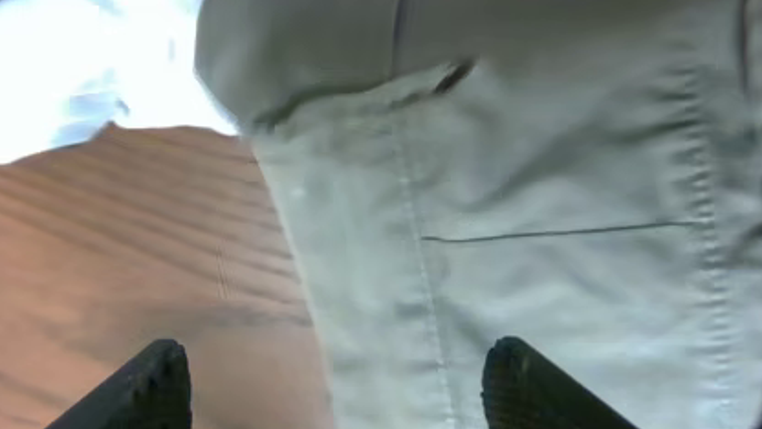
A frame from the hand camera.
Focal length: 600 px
(1) If this photo were cut into a left photo and a right photo, which one, left or right, would the white garment at column 66, row 59 mostly fit into?
Solution: left
(2) If this photo were flipped horizontally, which side would the cloth at column 559, row 70 be on, left or right?
Solution: left
